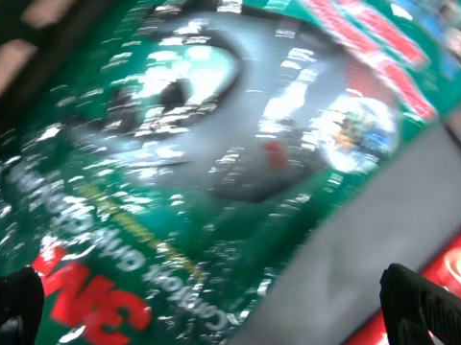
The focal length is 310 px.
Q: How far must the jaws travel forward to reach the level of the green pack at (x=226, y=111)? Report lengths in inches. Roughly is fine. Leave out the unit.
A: 2
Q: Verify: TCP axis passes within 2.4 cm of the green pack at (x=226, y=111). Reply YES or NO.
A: NO
